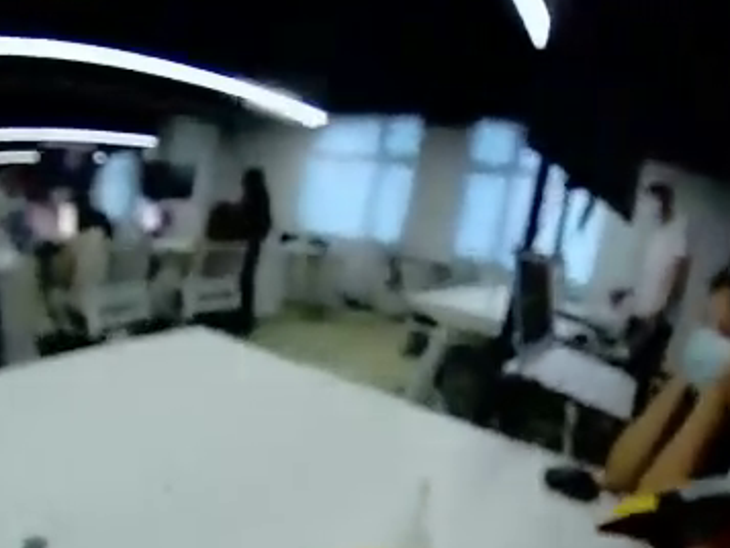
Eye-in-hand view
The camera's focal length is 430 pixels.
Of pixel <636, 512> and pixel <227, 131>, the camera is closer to pixel <636, 512>.
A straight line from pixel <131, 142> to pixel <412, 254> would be 399 centimetres long.
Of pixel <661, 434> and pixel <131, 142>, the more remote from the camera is pixel <131, 142>.
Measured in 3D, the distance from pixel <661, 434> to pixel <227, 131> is 632 centimetres.
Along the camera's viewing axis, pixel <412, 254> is 465 centimetres out.
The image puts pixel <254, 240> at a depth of 328 centimetres.
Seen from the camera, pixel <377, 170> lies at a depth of 488 centimetres.
